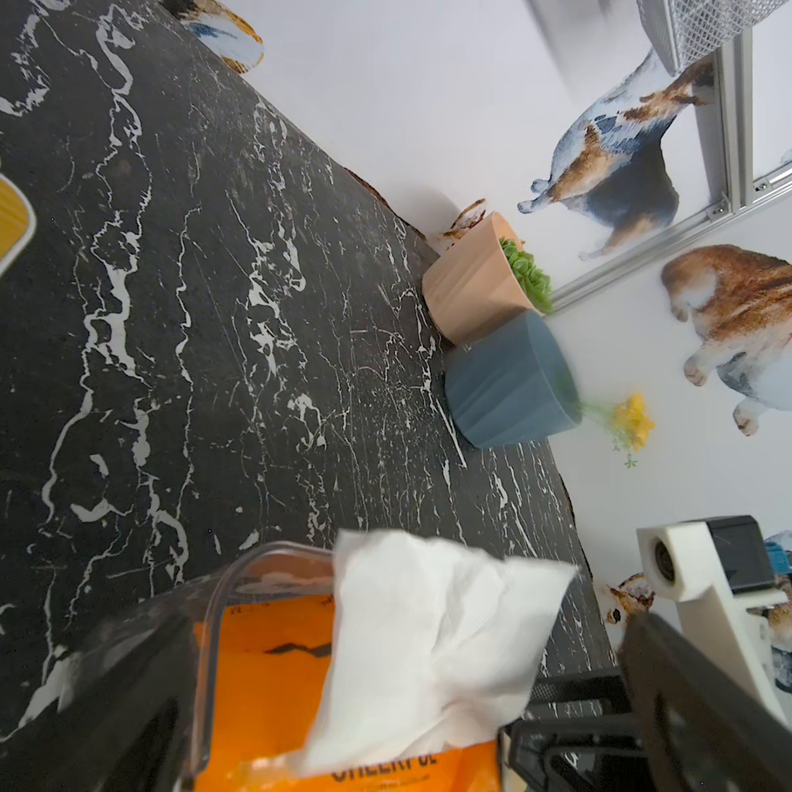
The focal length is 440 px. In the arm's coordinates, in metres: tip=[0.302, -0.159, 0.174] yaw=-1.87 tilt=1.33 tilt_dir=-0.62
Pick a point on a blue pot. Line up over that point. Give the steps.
Blue pot: pixel (507, 381)
Spot straight below the gripper: (80, 704)
Gap right in the picture ≈ 0.254 m
Gap up in the picture ≈ 0.283 m
Picture right, in the arm's axes = (cos(yaw), sin(yaw)) = (cos(-1.87), sin(-1.87)) = (-0.295, -0.956)
Picture up, in the arm's axes = (-sin(yaw), cos(yaw)) = (0.956, -0.295)
Move = gap right · picture right + gap up · picture up = 0.254 · (-0.295, -0.956) + 0.283 · (0.956, -0.295) = (0.196, -0.326) m
Goal = tip + move = (0.302, -0.159) + (0.196, -0.326) = (0.498, -0.485) m
Distance to move = √(0.196² + (-0.326)²) = 0.380 m
Already lined up (within 0.02 m)? 0.380 ≥ 0.02, so no
